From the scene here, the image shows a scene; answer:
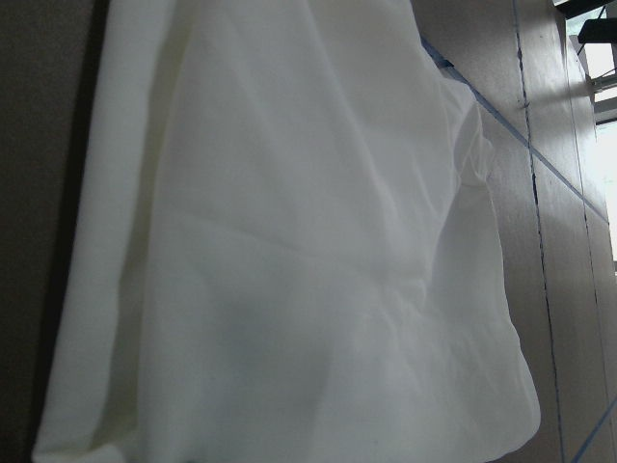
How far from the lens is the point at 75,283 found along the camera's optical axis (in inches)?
4.80

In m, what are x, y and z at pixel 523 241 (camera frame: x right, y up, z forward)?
(0.236, -0.008, 0.494)

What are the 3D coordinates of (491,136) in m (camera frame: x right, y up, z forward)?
(0.182, 0.098, 0.448)

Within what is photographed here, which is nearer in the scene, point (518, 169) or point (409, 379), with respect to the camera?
point (409, 379)

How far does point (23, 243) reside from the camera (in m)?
0.11

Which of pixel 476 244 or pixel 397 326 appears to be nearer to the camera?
pixel 397 326

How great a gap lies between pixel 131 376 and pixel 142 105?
0.08 metres

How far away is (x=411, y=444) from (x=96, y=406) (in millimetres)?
172

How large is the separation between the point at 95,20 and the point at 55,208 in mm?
60

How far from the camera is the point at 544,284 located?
54.3cm

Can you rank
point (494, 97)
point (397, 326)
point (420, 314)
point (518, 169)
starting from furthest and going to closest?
point (518, 169) > point (494, 97) > point (420, 314) > point (397, 326)

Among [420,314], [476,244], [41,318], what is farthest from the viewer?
[476,244]

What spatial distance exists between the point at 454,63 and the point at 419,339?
0.25 metres

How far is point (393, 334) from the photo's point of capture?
0.24m

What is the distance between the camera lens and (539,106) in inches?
25.89

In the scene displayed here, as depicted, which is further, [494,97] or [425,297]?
[494,97]

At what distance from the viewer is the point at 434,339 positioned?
0.28 m

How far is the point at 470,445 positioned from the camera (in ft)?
0.97

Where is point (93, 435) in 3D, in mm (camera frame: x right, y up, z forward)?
(-58, -55, 121)

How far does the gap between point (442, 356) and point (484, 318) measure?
3.00 inches

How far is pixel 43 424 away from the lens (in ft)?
0.37

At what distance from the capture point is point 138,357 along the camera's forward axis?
0.13m

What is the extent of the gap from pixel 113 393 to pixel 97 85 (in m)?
0.09
